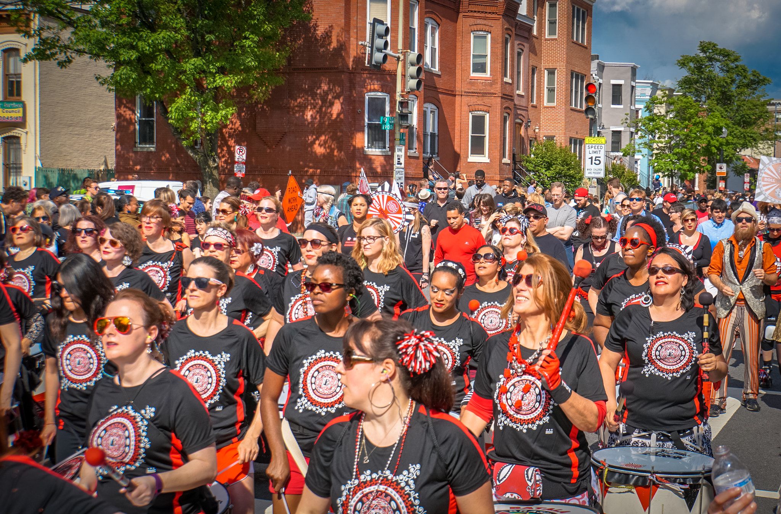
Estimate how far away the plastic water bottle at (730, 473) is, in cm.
239.1
